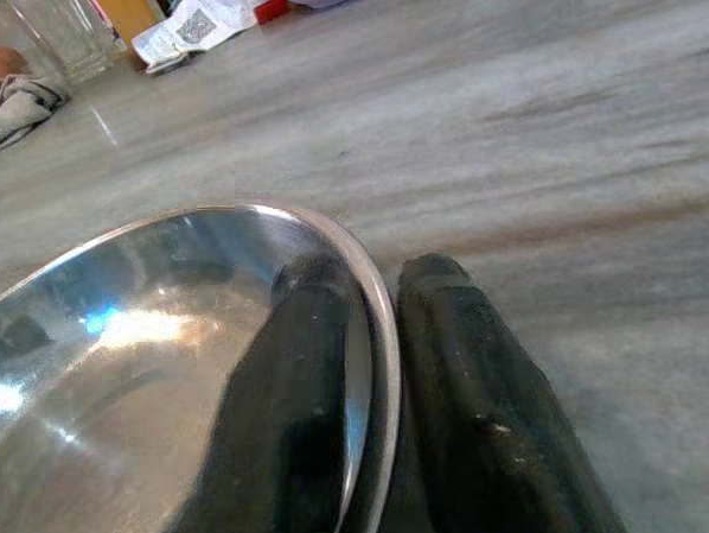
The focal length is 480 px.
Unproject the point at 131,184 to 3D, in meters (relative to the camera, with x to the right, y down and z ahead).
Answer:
(-0.122, -0.045, 0.261)

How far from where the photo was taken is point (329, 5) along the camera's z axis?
40.2 centimetres

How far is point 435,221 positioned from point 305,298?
0.073 metres

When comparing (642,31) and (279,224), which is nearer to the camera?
(279,224)

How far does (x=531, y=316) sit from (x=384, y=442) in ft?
0.160

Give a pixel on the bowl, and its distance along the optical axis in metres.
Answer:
(147, 372), 0.158 metres

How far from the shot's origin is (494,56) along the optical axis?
214 millimetres

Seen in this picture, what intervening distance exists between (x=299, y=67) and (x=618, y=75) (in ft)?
0.670

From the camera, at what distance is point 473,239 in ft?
0.427

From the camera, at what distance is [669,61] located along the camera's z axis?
16.1 centimetres

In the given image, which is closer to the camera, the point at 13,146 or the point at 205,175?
the point at 205,175

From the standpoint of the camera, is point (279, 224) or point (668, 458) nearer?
point (668, 458)

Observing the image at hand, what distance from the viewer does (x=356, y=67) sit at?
271mm

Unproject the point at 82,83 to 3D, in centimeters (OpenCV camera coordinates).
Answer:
(-31.6, -21.2, 55.0)

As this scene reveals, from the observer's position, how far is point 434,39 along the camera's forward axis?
25.8cm

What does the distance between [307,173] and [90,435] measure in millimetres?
118

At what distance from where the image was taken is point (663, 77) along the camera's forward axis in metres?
0.155

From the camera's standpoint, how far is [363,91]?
0.780 ft
